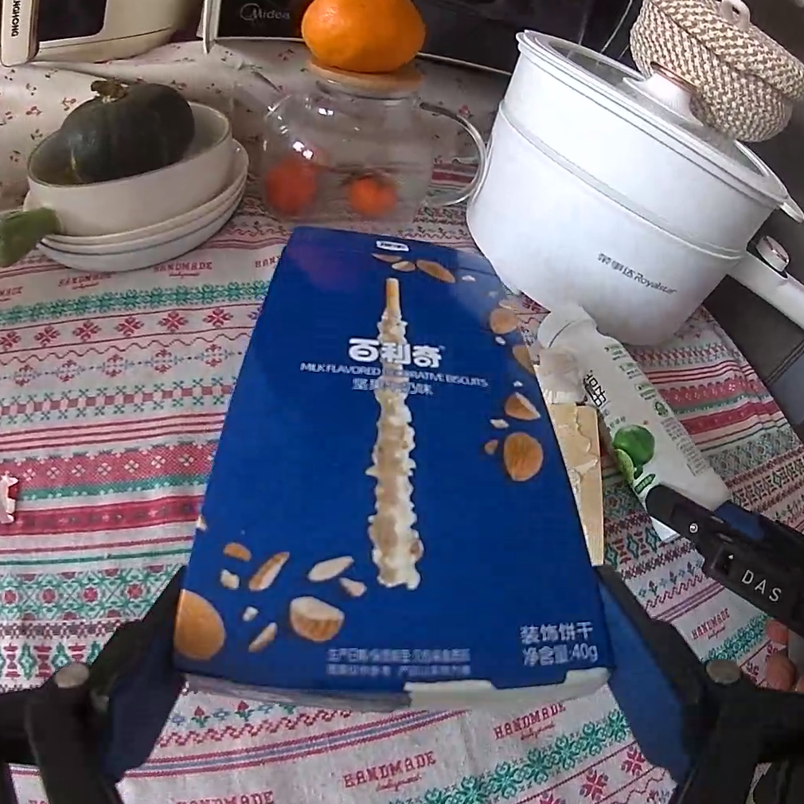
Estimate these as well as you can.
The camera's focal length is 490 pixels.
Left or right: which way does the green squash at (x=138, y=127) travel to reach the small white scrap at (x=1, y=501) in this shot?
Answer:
left
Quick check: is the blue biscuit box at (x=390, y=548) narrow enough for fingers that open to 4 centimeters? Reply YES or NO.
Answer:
NO.
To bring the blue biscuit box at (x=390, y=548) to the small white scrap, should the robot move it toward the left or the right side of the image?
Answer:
left
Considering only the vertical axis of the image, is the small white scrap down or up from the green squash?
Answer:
down
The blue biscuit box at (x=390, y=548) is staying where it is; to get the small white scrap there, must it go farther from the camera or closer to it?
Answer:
closer
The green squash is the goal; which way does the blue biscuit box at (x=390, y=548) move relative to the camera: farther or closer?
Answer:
farther
